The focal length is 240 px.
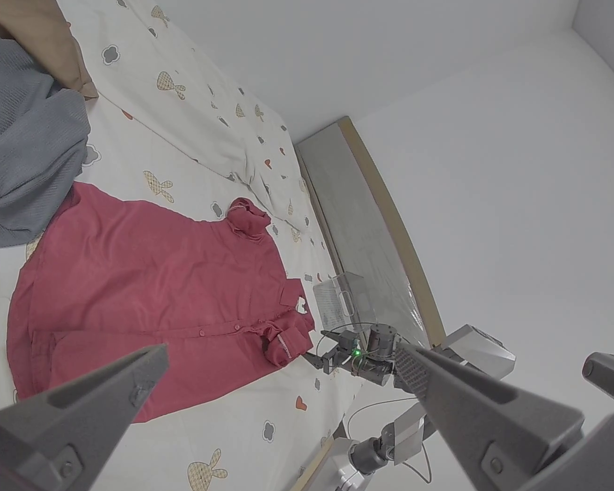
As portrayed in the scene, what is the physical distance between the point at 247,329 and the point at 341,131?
4.393 feet

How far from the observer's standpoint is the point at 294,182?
3.380ft

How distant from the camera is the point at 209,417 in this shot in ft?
1.108

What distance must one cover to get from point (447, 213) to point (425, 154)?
37.7 centimetres

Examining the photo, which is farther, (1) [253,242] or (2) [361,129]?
(2) [361,129]

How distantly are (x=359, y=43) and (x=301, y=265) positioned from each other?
1.053 meters

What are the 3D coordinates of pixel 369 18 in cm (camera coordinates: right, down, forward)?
(30.5, -97.1, 78.4)

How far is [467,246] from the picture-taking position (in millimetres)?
1215

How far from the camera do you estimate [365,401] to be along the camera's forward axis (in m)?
0.884

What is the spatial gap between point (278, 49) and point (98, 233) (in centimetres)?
100.7

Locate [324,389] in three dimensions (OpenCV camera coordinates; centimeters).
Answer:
(6.2, 45.6, 71.2)

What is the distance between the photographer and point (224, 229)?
0.568 metres

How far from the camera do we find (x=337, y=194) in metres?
1.392

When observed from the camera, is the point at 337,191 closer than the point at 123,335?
No

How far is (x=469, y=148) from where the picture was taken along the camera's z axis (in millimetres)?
1253

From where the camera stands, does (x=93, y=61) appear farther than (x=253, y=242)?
No

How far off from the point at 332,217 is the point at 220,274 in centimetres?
97.7

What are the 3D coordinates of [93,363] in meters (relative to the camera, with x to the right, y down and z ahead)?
(-0.252, 0.150, 0.211)

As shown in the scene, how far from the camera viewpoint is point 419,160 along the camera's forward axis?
4.434ft

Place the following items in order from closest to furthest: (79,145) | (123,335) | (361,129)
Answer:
(79,145), (123,335), (361,129)

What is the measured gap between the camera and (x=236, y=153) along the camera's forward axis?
0.645m

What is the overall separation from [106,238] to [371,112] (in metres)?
1.648

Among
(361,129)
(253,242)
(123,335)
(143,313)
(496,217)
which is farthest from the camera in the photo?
(361,129)
